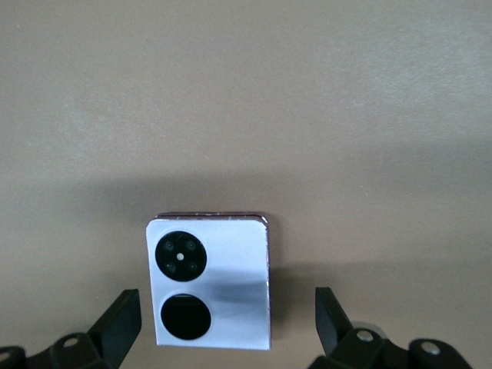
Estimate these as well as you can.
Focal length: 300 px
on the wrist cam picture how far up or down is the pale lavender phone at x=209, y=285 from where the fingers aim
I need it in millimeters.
3 mm up
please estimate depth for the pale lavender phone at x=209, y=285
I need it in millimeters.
168 mm
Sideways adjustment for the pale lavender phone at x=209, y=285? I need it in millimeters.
11 mm left
